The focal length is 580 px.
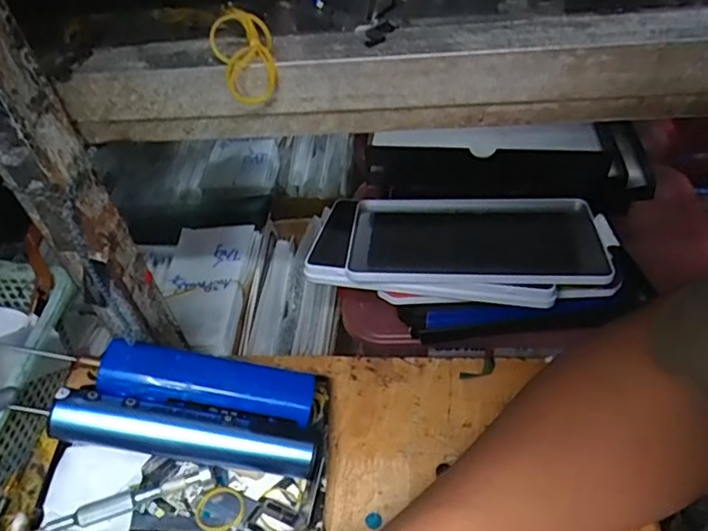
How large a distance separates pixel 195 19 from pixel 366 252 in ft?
0.678

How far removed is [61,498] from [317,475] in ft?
0.521

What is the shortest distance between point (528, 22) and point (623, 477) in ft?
0.735

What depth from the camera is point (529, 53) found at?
0.795ft

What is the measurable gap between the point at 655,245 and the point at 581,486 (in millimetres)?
281

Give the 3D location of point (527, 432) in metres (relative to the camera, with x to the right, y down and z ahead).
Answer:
(0.089, 0.086, 0.299)

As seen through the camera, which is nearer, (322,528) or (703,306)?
(703,306)

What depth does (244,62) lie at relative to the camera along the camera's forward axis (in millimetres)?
256

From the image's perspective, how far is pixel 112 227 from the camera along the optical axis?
1.038ft

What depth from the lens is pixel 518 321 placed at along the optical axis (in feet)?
1.370

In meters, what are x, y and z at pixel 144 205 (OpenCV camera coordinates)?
(-0.257, -0.074, 0.708)

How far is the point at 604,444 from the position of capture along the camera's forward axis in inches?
11.46

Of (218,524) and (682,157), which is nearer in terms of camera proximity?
(218,524)

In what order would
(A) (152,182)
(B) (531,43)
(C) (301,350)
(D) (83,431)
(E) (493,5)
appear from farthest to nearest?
(A) (152,182) → (C) (301,350) → (D) (83,431) → (E) (493,5) → (B) (531,43)

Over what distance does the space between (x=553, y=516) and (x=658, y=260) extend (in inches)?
11.89

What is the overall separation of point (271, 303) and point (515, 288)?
0.257 m

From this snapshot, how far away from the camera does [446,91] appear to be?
25.9 cm

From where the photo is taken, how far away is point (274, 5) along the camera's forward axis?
0.959ft

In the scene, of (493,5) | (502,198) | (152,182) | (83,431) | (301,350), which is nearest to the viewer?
(493,5)

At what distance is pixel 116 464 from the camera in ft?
1.206

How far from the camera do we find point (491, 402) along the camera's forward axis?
0.384 metres

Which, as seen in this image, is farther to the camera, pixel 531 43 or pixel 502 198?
pixel 502 198

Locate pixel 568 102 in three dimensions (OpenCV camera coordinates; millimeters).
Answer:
(95, -72, 260)
